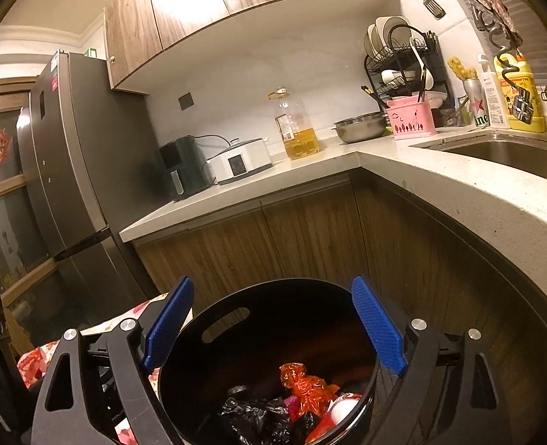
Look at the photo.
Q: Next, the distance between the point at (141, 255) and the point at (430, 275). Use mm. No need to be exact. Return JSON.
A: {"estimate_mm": 1025}
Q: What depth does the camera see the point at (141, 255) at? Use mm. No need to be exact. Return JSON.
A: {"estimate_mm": 859}
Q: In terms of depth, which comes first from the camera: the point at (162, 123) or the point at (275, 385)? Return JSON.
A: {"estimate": "point at (275, 385)"}
